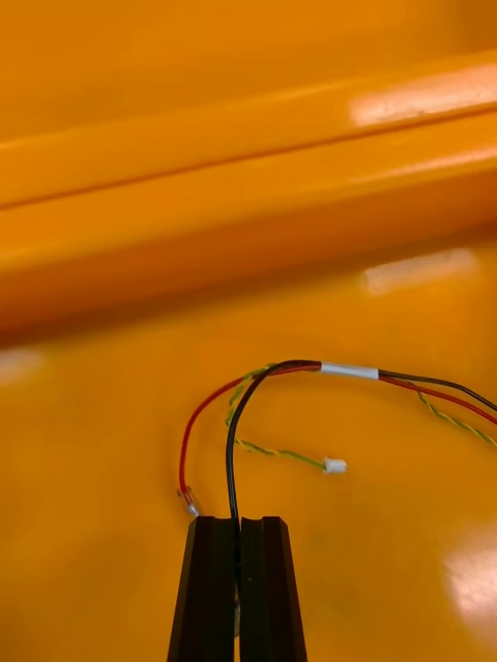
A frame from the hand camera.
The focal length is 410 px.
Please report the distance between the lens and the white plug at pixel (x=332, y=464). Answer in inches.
6 inches
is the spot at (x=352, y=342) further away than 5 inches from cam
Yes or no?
Yes
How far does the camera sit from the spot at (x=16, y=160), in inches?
4 inches
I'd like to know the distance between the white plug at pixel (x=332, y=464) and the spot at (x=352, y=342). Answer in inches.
2 inches
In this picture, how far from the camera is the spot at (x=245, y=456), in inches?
6 inches
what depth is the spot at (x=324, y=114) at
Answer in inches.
4 inches
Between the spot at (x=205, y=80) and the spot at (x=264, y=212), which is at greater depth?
The spot at (x=205, y=80)
